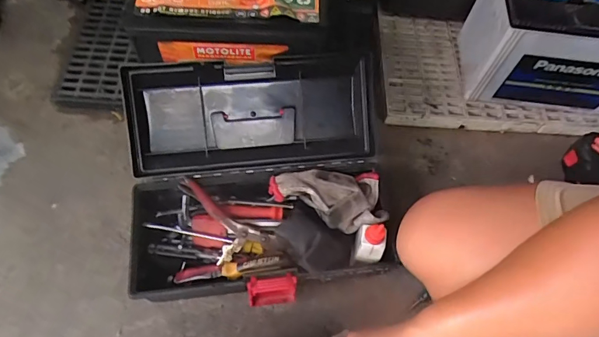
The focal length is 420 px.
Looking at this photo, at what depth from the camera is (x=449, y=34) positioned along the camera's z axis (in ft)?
2.855

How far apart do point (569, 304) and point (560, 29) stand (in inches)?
18.27

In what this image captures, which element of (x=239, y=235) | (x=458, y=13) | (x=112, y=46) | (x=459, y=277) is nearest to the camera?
(x=459, y=277)

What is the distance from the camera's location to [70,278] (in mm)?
649

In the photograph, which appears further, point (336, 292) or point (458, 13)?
point (458, 13)

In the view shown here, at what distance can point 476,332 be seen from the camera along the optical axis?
37.7cm

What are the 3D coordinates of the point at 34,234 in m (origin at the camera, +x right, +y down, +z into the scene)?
(-0.426, 0.105, 0.673)

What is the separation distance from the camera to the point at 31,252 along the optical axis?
65.9 cm

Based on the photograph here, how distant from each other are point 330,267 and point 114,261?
1.136 feet

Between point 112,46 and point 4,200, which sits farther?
point 112,46

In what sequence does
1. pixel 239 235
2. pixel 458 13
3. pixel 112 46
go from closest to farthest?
pixel 239 235
pixel 112 46
pixel 458 13

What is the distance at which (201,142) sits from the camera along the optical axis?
0.673 meters

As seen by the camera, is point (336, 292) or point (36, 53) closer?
point (336, 292)

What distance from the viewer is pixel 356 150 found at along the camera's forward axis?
697mm

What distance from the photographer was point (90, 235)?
0.681m

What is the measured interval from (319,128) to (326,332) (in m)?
0.322

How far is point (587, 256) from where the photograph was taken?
323mm

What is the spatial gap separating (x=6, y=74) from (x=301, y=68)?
0.605 m

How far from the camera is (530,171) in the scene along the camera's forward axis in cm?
80.1

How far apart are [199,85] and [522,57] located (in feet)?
1.729

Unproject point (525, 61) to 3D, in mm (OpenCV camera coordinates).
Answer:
(375, -177, 694)

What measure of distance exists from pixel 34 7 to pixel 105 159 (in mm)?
463

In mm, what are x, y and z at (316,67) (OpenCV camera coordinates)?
(27, -161, 665)
